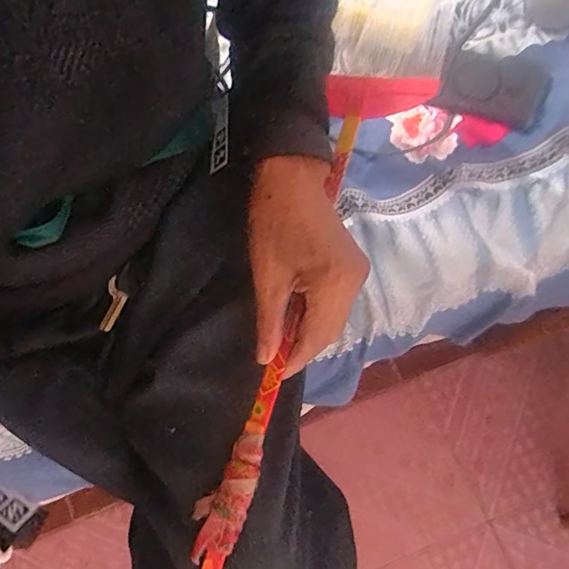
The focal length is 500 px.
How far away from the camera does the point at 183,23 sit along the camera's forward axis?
1.204 feet

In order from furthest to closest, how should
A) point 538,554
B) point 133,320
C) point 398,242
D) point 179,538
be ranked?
point 538,554, point 398,242, point 133,320, point 179,538

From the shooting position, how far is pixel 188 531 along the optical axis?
0.342 metres

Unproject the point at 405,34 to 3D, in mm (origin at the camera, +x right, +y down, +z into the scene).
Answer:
(128, -274, 619)

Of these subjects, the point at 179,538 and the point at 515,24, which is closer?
the point at 179,538

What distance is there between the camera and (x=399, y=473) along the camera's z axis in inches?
40.06

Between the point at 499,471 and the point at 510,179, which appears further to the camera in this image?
the point at 499,471

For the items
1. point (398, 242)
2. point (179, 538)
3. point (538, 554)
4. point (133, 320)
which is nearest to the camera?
point (179, 538)

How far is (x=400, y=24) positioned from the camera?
2.032ft

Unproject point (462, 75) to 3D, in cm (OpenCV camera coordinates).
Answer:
(19.3, -22.9, 62.7)

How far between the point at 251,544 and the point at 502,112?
51.9cm

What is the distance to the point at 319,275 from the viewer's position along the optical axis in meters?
0.338

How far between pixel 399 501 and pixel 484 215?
2.122ft

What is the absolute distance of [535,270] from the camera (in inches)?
24.49

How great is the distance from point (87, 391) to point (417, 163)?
0.434 m

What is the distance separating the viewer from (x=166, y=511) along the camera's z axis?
0.350 meters

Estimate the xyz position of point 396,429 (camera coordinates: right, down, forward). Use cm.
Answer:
(22.4, 30.5, 104.2)

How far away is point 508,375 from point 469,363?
72 millimetres

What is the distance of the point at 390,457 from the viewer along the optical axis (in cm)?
102.8

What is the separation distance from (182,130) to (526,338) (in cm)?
85.1

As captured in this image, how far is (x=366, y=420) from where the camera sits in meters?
1.051

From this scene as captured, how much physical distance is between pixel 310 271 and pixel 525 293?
37.2 cm

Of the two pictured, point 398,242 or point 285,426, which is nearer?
point 285,426
